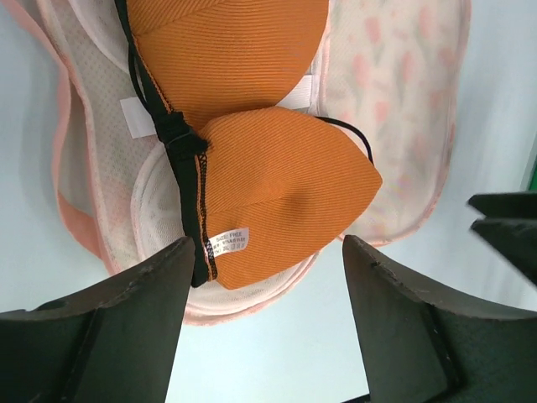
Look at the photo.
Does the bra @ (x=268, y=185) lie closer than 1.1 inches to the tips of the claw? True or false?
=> False
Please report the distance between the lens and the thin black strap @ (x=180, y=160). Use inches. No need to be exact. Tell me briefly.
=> 7 inches or so.
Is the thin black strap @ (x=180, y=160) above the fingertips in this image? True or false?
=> True.
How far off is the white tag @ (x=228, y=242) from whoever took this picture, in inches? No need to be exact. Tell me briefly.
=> Around 8 inches.
